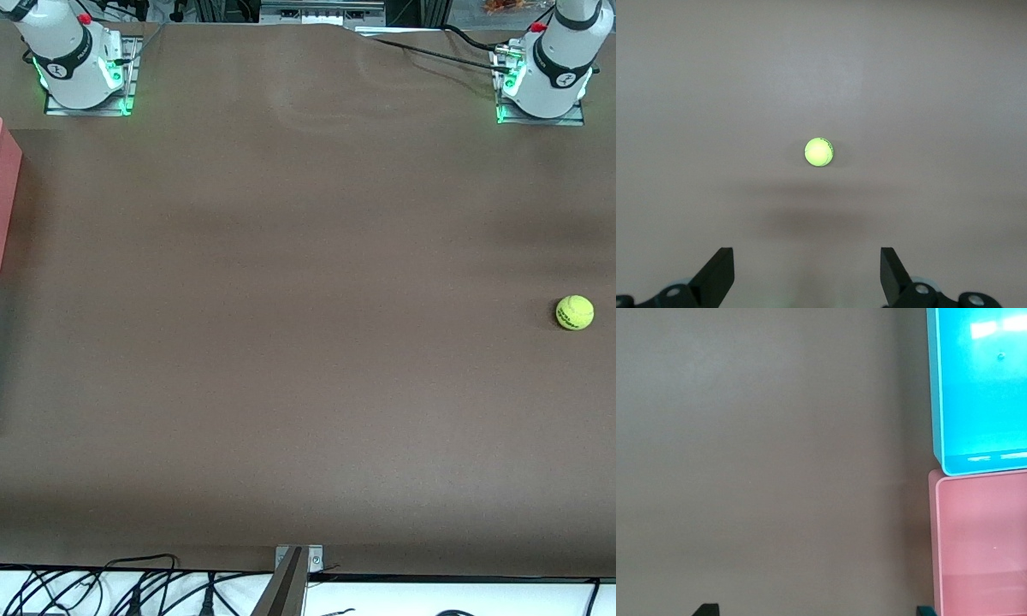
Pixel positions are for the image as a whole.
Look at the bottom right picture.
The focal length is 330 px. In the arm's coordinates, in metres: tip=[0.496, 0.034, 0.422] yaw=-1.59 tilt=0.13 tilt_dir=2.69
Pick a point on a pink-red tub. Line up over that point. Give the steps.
Pink-red tub: pixel (938, 568)
Going straight down, the gripper lands at: (847, 469)
Offset right in the image ≈ 0.148 m
Offset up in the image ≈ -0.152 m
Image right, in the arm's axes = (cos(yaw), sin(yaw)) = (cos(-1.59), sin(-1.59)) = (-0.019, -1.000)
Image up, in the arm's axes = (-sin(yaw), cos(yaw)) = (1.000, -0.019)
Move = offset right × image right + offset up × image up = 0.148 × (-0.019, -1.000) + (-0.152) × (1.000, -0.019) = (-0.155, -0.145) m
New position = tip + move = (0.496, 0.034) + (-0.155, -0.145) = (0.341, -0.111) m
Length of the move = √((-0.155)² + (-0.145)²) = 0.212 m
Lined up before the move (within 0.02 m)? 0.212 ≥ 0.02, so no
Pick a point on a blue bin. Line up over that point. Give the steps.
Blue bin: pixel (938, 378)
Going straight down, the gripper lands at: (847, 469)
Offset right in the image ≈ 0.129 m
Offset up in the image ≈ 0.139 m
Image right, in the arm's axes = (cos(yaw), sin(yaw)) = (cos(-1.59), sin(-1.59)) = (-0.019, -1.000)
Image up, in the arm's axes = (-sin(yaw), cos(yaw)) = (1.000, -0.019)
Move = offset right × image right + offset up × image up = 0.129 × (-0.019, -1.000) + 0.139 × (1.000, -0.019) = (0.137, -0.132) m
New position = tip + move = (0.496, 0.034) + (0.137, -0.132) = (0.633, -0.098) m
Length of the move = √(0.137² + (-0.132)²) = 0.190 m
Lined up before the move (within 0.02 m)? 0.190 ≥ 0.02, so no
